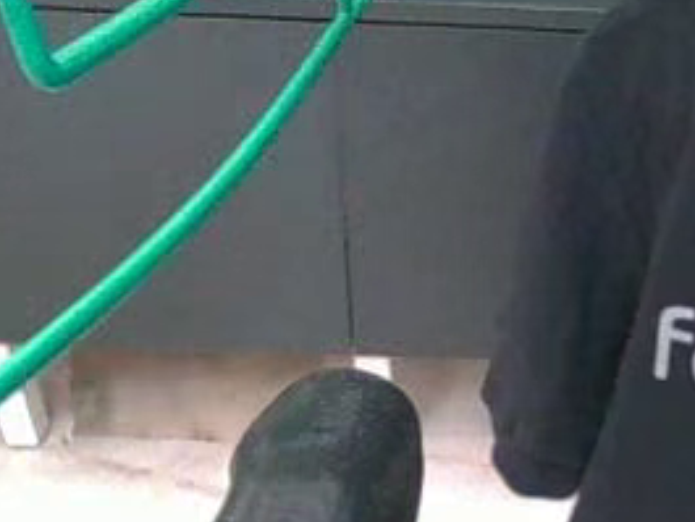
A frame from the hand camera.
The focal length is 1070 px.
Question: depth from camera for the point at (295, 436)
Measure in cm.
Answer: approximately 9.0cm

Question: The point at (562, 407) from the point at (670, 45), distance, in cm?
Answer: approximately 18.0cm

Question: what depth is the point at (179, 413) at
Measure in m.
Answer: approximately 1.325m

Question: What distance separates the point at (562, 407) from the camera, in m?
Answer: approximately 0.490m

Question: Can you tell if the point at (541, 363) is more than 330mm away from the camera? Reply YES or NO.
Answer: YES

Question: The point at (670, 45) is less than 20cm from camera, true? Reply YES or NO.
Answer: NO

